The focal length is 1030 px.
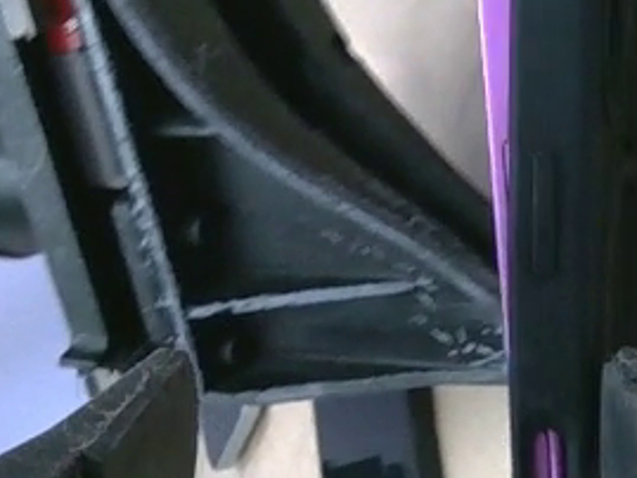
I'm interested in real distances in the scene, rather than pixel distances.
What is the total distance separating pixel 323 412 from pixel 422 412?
0.060 meters

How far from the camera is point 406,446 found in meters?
0.294

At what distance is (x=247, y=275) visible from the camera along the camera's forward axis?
0.708 ft

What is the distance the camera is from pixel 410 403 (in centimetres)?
29.3

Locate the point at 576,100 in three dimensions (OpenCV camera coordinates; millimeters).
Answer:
(36, -19, 140)

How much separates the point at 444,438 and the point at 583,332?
0.496ft

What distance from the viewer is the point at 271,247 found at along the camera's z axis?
0.694 feet

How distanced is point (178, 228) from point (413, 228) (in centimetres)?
4.7

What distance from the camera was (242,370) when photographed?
226 mm

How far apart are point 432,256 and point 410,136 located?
1.38 inches

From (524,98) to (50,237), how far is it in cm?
11.1

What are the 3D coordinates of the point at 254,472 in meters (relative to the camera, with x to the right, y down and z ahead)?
(-0.027, 0.102, 0.452)

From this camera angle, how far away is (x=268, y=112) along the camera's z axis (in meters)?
0.198

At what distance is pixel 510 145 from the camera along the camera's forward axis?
0.145 meters

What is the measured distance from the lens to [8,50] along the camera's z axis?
196 millimetres

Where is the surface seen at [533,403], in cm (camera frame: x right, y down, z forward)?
(3.2, 2.4, 14.9)

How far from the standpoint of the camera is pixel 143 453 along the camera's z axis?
0.385 ft
